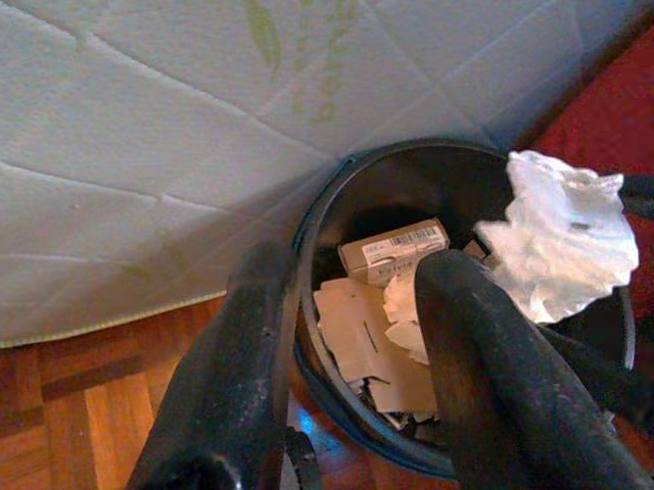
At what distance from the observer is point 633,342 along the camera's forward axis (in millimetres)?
341

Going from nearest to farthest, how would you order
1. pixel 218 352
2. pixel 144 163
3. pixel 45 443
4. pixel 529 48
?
pixel 218 352 < pixel 144 163 < pixel 529 48 < pixel 45 443

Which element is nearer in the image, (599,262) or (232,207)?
(599,262)

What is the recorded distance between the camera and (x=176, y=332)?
0.563 metres

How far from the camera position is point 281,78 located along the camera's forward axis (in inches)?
10.10

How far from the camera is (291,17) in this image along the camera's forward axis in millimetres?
220

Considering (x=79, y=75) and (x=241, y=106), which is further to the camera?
(x=241, y=106)

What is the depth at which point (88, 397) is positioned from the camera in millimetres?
524

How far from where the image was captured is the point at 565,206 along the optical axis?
0.235 m

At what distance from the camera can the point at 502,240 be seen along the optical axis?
0.257 m

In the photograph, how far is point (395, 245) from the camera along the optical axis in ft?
1.569

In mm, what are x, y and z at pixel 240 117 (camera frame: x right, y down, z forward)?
(-60, -86, 275)

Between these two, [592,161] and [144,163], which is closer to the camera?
[144,163]

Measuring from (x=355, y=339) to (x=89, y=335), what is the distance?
377 mm

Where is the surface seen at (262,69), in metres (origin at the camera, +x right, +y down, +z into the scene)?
(-0.040, -0.105, 0.245)

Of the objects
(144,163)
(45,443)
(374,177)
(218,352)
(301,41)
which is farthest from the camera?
(45,443)

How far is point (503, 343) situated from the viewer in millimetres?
64

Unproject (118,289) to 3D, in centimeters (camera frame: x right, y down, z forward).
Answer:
(-23.6, 5.0, 45.6)

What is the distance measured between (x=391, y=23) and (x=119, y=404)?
21.22 inches

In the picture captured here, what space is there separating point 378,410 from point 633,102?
32.8 cm

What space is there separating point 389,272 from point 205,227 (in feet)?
0.708

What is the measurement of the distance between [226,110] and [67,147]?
0.321ft

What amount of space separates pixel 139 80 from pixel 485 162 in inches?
12.55
